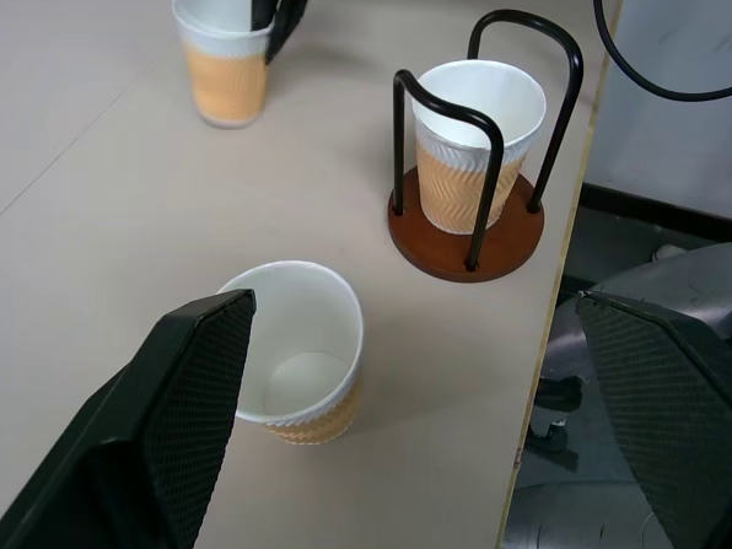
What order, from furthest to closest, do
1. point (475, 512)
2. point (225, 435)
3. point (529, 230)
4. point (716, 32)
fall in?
1. point (716, 32)
2. point (529, 230)
3. point (475, 512)
4. point (225, 435)

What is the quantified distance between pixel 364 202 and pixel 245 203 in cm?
8.9

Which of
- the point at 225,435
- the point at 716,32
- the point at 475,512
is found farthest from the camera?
the point at 716,32

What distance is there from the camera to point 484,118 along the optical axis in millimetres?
236

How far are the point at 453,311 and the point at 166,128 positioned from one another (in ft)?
0.94

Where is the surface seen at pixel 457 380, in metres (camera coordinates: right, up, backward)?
(0.054, -0.062, -0.285)

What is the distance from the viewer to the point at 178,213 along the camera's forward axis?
36.0cm

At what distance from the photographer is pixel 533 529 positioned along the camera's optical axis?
0.43 meters

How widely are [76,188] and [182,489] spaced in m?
0.39

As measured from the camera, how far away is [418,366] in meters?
0.29

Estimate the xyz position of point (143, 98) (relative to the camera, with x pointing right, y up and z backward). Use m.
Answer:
(-0.200, 0.158, -0.431)

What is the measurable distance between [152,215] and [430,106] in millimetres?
230

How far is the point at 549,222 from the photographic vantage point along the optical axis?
1.119 ft

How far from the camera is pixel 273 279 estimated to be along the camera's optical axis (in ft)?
0.76

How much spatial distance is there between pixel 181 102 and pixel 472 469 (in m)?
0.37

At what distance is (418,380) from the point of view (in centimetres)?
28.6

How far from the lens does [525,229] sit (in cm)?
33.2

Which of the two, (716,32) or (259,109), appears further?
(716,32)

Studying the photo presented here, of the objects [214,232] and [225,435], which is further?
[214,232]

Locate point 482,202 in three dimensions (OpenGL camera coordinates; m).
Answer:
(0.066, 0.041, -0.276)

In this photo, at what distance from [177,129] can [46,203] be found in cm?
11.7

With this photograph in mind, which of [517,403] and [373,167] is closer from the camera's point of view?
[517,403]

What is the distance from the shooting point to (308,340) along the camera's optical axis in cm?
28.3
